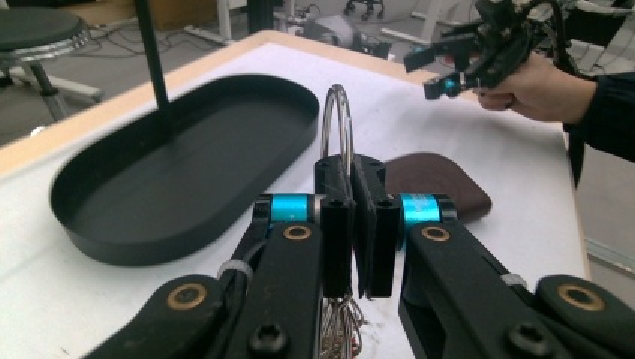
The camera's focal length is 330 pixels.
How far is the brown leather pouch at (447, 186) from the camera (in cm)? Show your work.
Actual span ≈ 10.0 cm
Edges: (387, 162), (490, 204)
Span in the image = √((490 - 387)² + (204 - 162)²) = 111 px
Distance = focal length × actual span / span in the image = 330 × 10.0 / 111 = 29.7 cm
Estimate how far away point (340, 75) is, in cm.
52.8
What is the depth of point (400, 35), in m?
2.591
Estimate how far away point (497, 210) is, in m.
0.326
